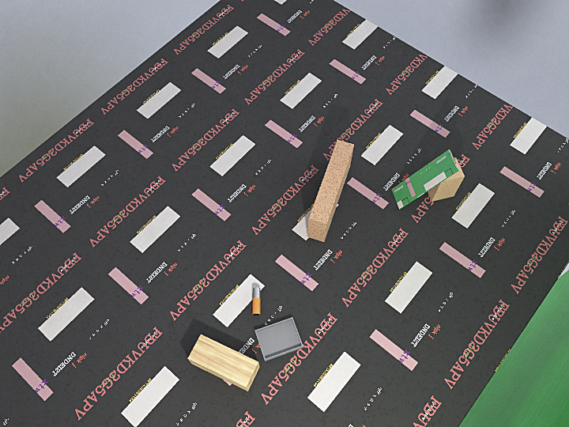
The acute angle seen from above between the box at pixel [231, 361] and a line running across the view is 25 degrees.
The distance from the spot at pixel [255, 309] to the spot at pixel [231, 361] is 11 cm.
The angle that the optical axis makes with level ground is 63 degrees.
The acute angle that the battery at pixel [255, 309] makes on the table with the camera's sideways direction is 89 degrees.
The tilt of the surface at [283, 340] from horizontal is 0 degrees.
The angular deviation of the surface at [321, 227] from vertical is 0 degrees.
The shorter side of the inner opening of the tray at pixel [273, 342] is 5 cm.
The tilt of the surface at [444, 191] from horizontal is 90 degrees.
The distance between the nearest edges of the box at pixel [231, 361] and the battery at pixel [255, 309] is 8 cm.
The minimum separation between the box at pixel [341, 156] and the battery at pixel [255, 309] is 14 cm.
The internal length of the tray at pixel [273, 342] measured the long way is 7 cm.
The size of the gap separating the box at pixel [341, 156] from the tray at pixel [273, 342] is 16 cm.
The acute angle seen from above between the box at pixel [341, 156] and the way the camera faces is 20 degrees.
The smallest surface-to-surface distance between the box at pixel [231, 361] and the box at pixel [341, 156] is 26 cm.
